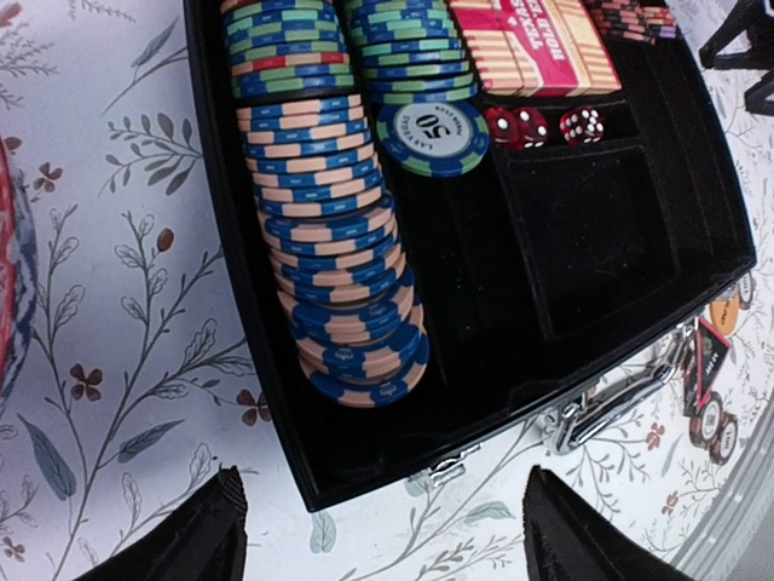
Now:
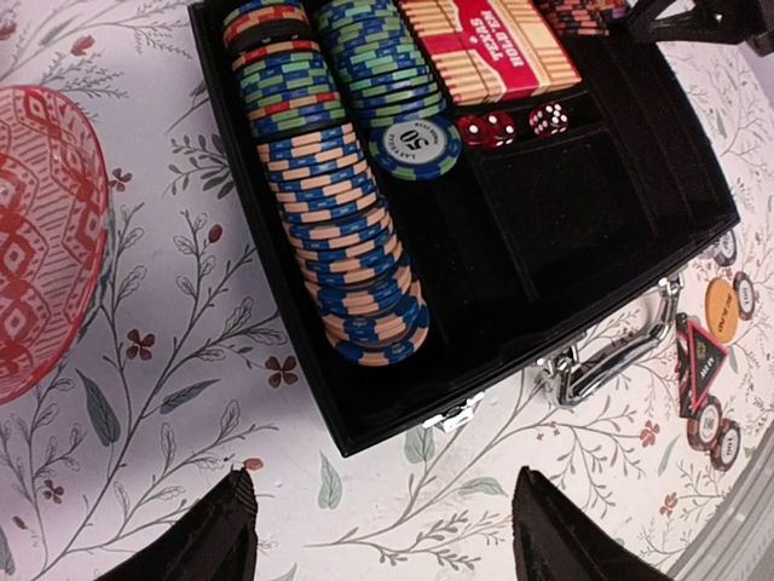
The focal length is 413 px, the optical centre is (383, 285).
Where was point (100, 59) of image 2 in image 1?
[28, 29]
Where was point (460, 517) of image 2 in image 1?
[465, 545]
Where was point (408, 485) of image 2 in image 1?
[409, 520]
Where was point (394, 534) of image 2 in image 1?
[396, 570]
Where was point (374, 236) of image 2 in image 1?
[374, 245]
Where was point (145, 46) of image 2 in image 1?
[80, 10]
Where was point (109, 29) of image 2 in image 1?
out of view
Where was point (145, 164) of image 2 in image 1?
[78, 155]
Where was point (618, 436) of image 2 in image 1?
[625, 442]
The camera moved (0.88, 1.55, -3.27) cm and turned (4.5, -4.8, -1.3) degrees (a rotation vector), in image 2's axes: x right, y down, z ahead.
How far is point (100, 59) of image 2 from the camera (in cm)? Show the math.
Same point in image 1: (28, 29)
Lens distortion: too large to triangulate
Estimated depth ≈ 16.1 cm
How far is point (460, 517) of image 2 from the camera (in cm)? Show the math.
Same point in image 1: (465, 545)
Lens distortion: too large to triangulate
Estimated depth ≈ 17.2 cm
